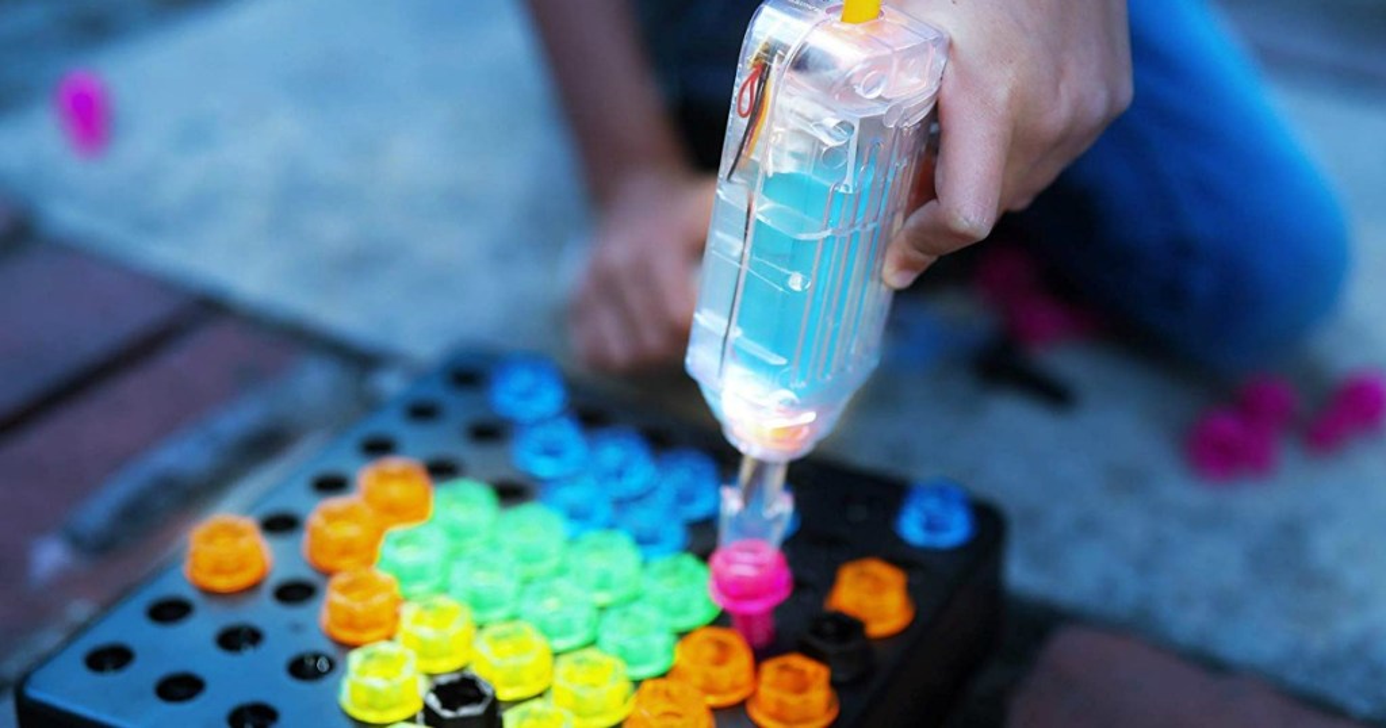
the yellow translucent peg at x=382, y=684 distance from lens (millimetres): 572
range to the orange translucent peg at x=715, y=665 (millimetres): 587
real distance the spot at x=1352, y=613 to the yellow translucent peg at x=382, y=684 (millimetres): 351
